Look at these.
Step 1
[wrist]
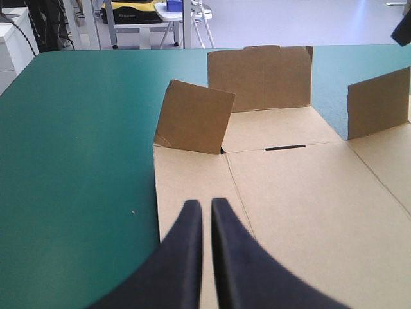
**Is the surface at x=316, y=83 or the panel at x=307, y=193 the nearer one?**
the panel at x=307, y=193

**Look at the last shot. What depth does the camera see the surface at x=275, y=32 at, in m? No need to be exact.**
2.9 m

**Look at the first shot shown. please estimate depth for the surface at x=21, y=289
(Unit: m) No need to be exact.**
0.3 m

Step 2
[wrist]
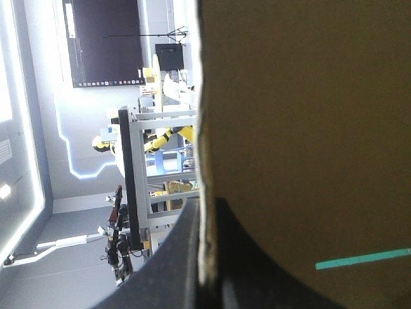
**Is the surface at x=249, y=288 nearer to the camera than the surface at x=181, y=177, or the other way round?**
the surface at x=249, y=288

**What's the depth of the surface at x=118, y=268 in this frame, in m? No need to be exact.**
2.1 m

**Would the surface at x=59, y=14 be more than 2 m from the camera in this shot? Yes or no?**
yes

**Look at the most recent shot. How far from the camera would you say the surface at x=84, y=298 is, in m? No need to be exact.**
3.4 m

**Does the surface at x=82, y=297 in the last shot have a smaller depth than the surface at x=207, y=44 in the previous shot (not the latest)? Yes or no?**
no

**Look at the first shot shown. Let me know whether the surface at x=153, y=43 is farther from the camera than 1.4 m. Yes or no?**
yes

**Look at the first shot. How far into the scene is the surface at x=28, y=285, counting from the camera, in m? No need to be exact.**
0.3 m

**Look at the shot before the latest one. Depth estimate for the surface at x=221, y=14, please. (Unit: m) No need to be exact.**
3.4 m

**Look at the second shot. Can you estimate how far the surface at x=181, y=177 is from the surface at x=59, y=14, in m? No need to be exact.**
3.6 m

